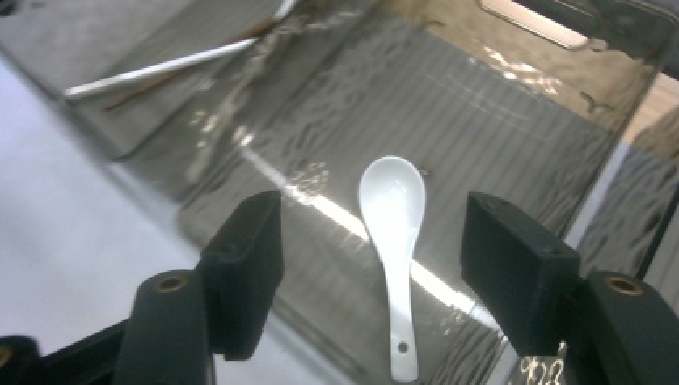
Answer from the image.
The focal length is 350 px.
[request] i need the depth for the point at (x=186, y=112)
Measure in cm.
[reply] 28.0 cm.
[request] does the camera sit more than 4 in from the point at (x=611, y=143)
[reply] Yes.
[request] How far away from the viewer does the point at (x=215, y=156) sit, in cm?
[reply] 26.4 cm.
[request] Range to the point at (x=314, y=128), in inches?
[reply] 10.5 in.
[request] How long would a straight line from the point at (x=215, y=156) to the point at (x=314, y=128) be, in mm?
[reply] 77 mm.
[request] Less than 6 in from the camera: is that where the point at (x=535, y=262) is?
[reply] Yes.
